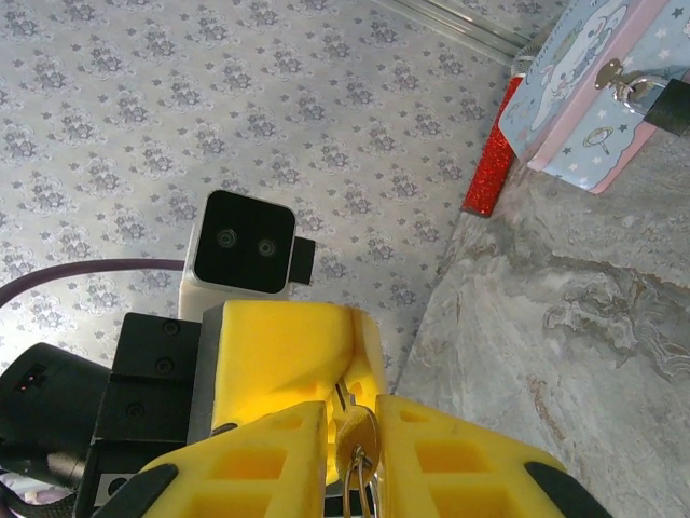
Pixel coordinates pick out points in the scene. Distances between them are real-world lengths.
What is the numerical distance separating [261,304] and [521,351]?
353 mm

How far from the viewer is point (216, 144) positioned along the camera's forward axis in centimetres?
68.6

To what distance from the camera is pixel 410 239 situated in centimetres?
72.3

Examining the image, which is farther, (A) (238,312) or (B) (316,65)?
(B) (316,65)

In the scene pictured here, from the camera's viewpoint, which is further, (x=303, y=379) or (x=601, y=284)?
(x=601, y=284)

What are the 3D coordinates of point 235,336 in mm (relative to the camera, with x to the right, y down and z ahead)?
(-28, 19, 105)

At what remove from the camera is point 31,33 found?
65.1 centimetres

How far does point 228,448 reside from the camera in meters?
0.07

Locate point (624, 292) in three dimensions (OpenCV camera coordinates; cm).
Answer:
(20.3, 2.4, 30.5)

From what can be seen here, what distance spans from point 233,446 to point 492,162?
0.56m

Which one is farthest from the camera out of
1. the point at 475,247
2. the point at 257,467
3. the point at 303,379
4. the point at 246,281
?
the point at 475,247

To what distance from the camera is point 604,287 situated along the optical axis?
0.33 m

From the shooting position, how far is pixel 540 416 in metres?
0.34

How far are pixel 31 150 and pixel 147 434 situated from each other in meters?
0.70

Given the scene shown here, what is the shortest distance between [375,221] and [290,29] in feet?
1.16

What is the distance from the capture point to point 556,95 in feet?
1.17

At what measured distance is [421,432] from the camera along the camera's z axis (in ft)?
0.24

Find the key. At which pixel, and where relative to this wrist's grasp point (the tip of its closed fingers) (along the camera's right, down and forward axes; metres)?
(361, 445), offset (0.002, 0.003, -0.008)
